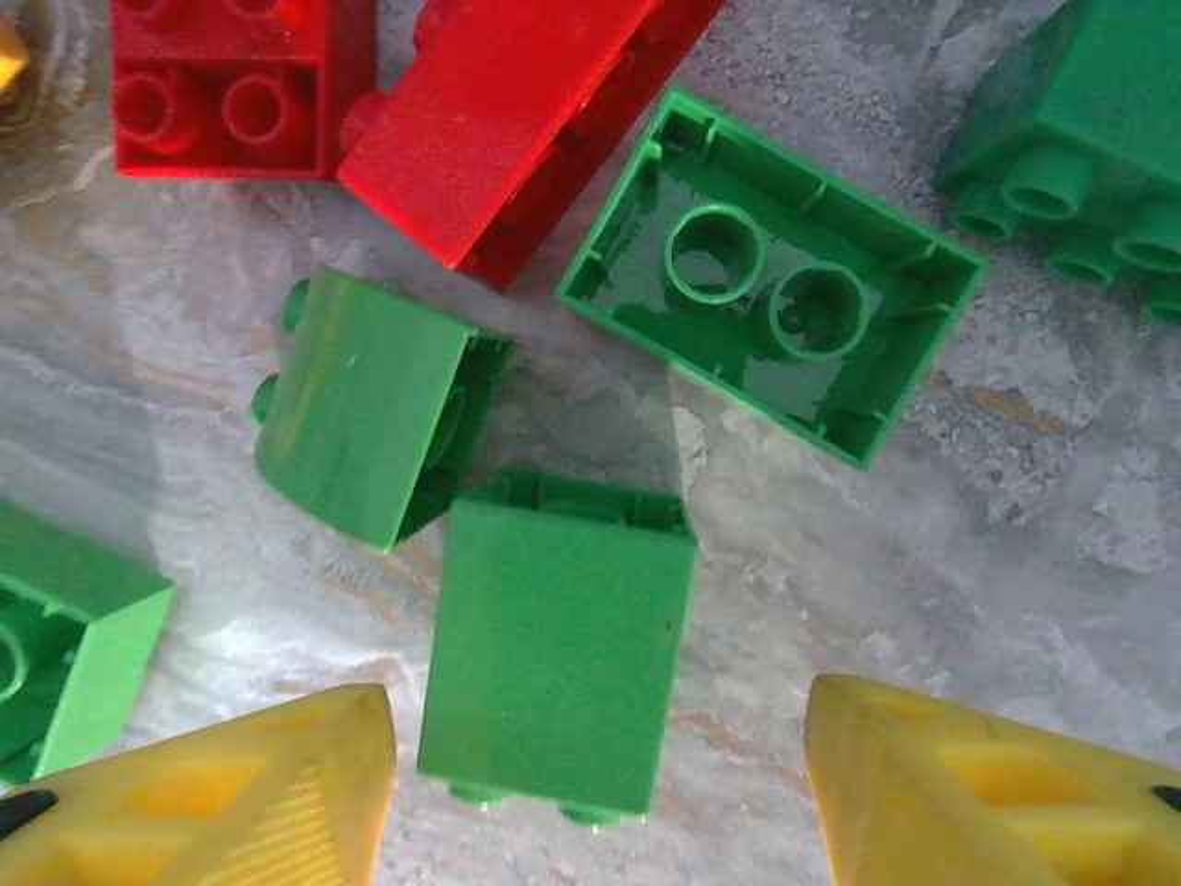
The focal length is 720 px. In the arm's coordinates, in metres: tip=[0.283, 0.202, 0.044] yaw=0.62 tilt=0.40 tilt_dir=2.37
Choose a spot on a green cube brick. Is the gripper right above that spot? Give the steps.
Green cube brick: pixel (1063, 152)
Spot straight below the gripper: (601, 716)
Offset right in the image ~ 0.057 m
Offset up in the image ~ 0.069 m
Image right, in the arm's axes = (cos(yaw), sin(yaw)) = (cos(0.62), sin(0.62)) = (0.814, 0.581)
Image up, in the arm's axes = (-sin(yaw), cos(yaw)) = (-0.581, 0.814)
Move = offset right * image right + offset up * image up = 0.057 * (0.814, 0.581) + 0.069 * (-0.581, 0.814) = (0.006, 0.089) m
New position = tip + move = (0.283, 0.202) + (0.006, 0.089) = (0.289, 0.291) m
Length of the move = sqrt(0.006**2 + 0.089**2) = 0.089 m
Lined up (within 0.02 m)? 0.089 >= 0.02, so no
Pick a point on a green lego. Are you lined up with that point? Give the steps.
Green lego: pixel (731, 257)
Spot straight below the gripper: (601, 716)
Offset right in the image ~ 0.020 m
Offset up in the image ~ 0.062 m
Image right, in the arm's axes = (cos(yaw), sin(yaw)) = (cos(0.62), sin(0.62)) = (0.814, 0.581)
Image up, in the arm's axes = (-sin(yaw), cos(yaw)) = (-0.581, 0.814)
Move = offset right * image right + offset up * image up = 0.020 * (0.814, 0.581) + 0.062 * (-0.581, 0.814) = (-0.020, 0.062) m
New position = tip + move = (0.283, 0.202) + (-0.020, 0.062) = (0.263, 0.264) m
Length of the move = sqrt((-0.020)**2 + 0.062**2) = 0.065 m
Lined up (within 0.02 m)? 0.065 >= 0.02, so no
